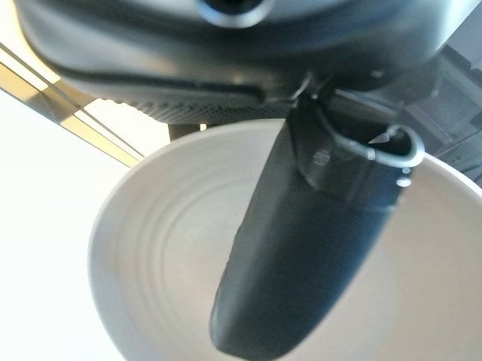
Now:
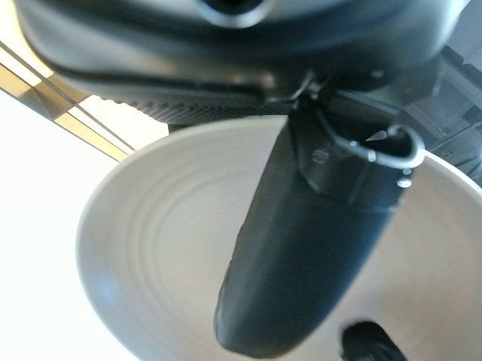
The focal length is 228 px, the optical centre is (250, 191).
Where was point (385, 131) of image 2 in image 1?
on the gripper
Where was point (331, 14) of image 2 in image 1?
on the gripper
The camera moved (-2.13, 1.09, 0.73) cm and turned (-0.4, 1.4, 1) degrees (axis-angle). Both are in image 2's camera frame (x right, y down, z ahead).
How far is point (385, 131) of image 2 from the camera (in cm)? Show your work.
Match in image 1: it moves with the camera, so can't triangulate
Depth by eye ≈ 5.9 cm
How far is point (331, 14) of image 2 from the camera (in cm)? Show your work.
Match in image 1: it moves with the camera, so can't triangulate
Depth by eye ≈ 4.3 cm
